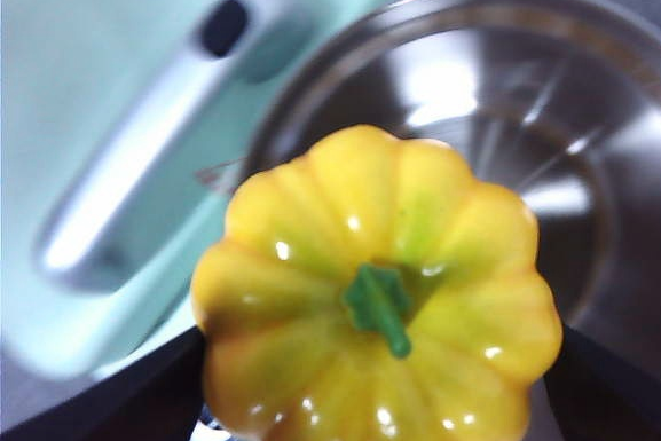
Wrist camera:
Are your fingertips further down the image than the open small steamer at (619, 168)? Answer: Yes.
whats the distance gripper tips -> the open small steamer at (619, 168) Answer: Measured at the fingertips, my distance to the open small steamer at (619, 168) is 11.0 cm.
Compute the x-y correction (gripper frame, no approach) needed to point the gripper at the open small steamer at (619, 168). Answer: In the gripper's own frame, pointing the fingers straight at the open small steamer at (619, 168) calls for a shift of 8.3 cm right and 2.1 cm up.
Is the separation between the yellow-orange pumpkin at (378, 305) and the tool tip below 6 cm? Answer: yes
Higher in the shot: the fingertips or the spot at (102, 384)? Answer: The fingertips are higher in the shot.
